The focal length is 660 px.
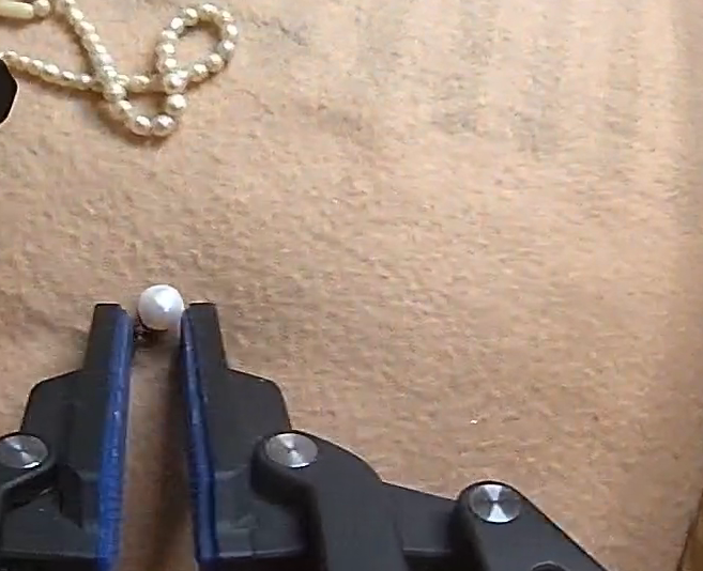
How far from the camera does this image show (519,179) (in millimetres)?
145

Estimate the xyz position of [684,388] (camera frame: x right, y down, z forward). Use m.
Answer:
(0.078, 0.027, 0.138)

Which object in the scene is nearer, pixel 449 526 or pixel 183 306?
pixel 449 526

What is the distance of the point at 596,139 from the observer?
0.498ft

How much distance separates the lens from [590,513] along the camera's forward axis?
128 millimetres

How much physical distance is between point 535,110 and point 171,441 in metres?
0.109

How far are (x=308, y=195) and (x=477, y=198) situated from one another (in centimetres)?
3.7

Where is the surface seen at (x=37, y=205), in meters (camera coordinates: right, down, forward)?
(-0.064, -0.016, 0.125)

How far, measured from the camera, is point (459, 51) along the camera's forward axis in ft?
0.500

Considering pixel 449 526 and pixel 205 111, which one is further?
pixel 205 111

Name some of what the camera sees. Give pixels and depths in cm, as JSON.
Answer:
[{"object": "single pearl", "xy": [161, 306], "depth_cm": 11.8}]

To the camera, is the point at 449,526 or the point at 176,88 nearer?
the point at 449,526

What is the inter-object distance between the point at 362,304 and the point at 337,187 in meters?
0.025

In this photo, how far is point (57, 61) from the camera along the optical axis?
13.4 cm

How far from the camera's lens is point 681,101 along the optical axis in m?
0.161

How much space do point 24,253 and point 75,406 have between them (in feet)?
0.162

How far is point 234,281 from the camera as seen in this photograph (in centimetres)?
12.8

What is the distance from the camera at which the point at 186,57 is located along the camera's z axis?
140 millimetres
